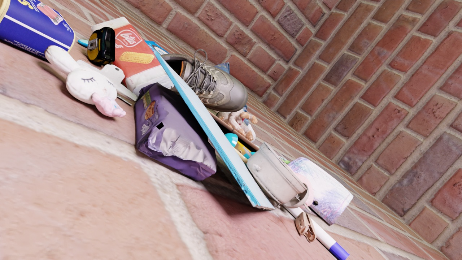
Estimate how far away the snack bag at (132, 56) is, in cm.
62.4
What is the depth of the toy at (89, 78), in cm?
42.6
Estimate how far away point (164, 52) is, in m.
0.895
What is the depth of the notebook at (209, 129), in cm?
49.8
